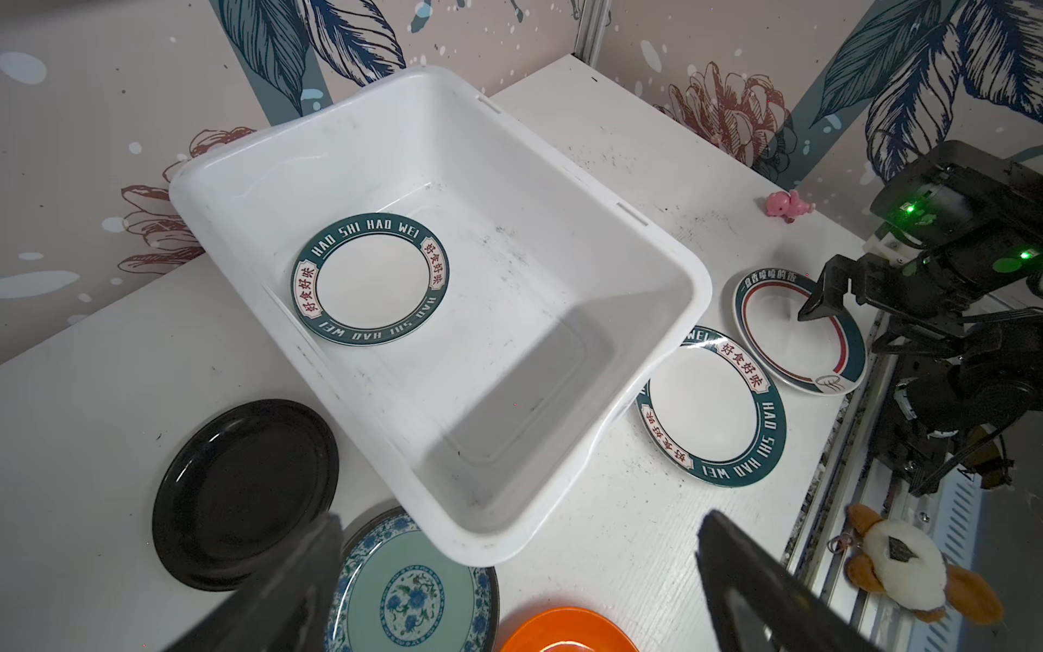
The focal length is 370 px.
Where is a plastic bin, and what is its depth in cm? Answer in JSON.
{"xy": [476, 408], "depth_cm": 40.5}
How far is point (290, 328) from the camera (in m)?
0.273
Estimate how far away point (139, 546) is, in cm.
32.0
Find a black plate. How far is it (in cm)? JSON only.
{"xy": [247, 483], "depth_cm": 34.3}
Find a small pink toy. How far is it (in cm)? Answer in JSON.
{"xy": [784, 205], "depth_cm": 59.3}
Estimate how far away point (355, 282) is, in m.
0.447
